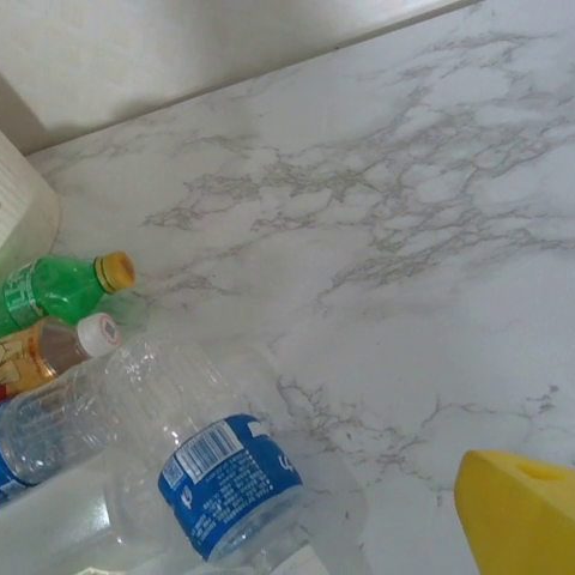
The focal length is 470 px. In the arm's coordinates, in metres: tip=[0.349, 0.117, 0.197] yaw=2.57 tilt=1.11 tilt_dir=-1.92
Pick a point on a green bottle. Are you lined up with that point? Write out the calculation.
Green bottle: pixel (60, 286)
Where the gripper would land if it went straight down: (381, 568)
Error right in the image ≈ -0.198 m
Error up in the image ≈ 0.193 m
Image right, in the arm's axes = (cos(yaw), sin(yaw)) = (cos(2.57), sin(2.57)) = (-0.841, 0.541)
Image up, in the arm's axes = (-sin(yaw), cos(yaw)) = (-0.541, -0.841)
Move = error right × image right + error up × image up = -0.198 × (-0.841, 0.541) + 0.193 × (-0.541, -0.841) = (0.062, -0.269) m
Target = tip + move = (0.349, 0.117) + (0.062, -0.269) = (0.411, -0.152) m
Distance to move = √(0.062² + (-0.269)²) = 0.276 m
Lined up (within 0.02 m)? 0.276 ≥ 0.02, so no
